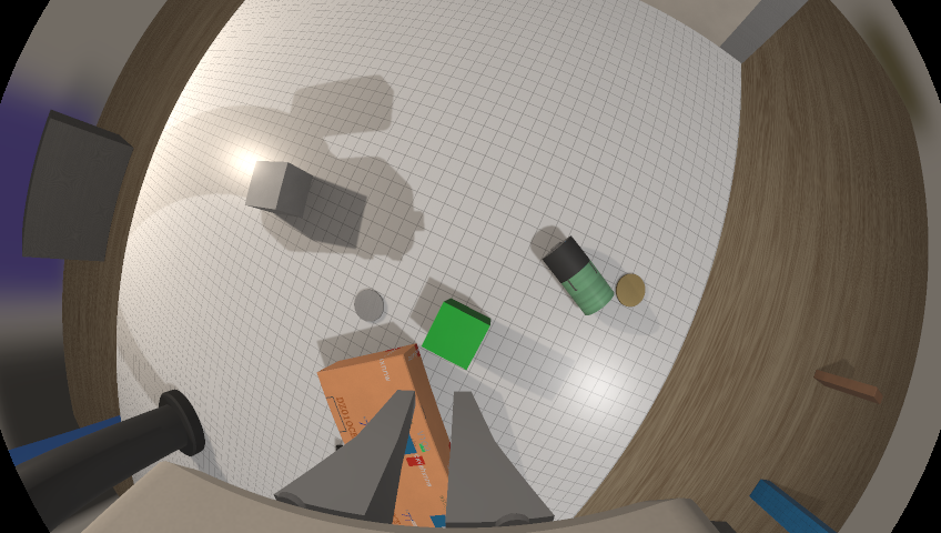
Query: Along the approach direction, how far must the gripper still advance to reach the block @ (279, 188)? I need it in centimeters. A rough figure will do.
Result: 11 centimeters forward.
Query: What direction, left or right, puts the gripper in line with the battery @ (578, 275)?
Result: right
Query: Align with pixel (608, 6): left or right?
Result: Pretty sure it's right.
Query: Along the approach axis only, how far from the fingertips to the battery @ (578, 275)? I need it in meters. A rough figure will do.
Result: I'd say 0.09 meters.
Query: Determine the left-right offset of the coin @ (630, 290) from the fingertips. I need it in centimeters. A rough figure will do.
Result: Looks like 14 centimeters to the right.
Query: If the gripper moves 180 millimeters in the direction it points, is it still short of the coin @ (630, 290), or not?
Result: No.
